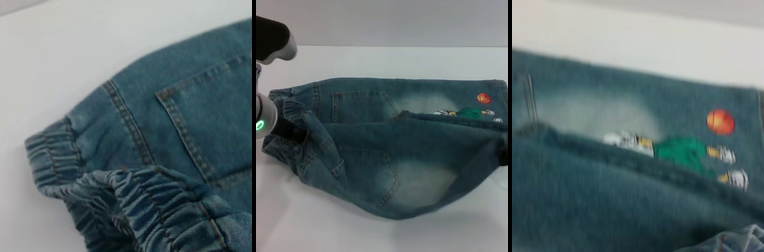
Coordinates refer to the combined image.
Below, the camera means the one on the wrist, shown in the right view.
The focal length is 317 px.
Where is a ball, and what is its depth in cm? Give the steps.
Pixel: (720, 121)
Endpoints: (707, 122), (733, 122)
Span in pixels = 733 - 707 = 26 px
Real span ≈ 2.7 cm
Depth = focal length · real span / span in pixels = 317 · 2.7 / 26 = 32.9 cm
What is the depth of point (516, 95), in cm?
34.1
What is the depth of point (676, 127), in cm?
32.2
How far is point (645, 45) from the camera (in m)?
0.395
